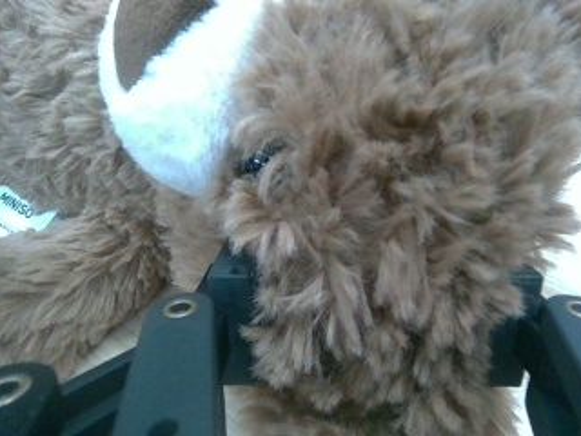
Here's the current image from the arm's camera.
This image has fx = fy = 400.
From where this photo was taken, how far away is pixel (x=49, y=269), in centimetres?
14.4 centimeters
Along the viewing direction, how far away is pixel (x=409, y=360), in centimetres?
7.0 centimeters
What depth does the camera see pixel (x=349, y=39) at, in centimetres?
6.9 centimeters
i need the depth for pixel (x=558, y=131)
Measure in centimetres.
6.3 centimeters
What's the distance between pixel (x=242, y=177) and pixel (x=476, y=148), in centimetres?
4.2 centimeters
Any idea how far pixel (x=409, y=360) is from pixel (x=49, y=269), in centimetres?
12.8 centimeters
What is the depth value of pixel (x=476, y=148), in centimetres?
6.4 centimeters
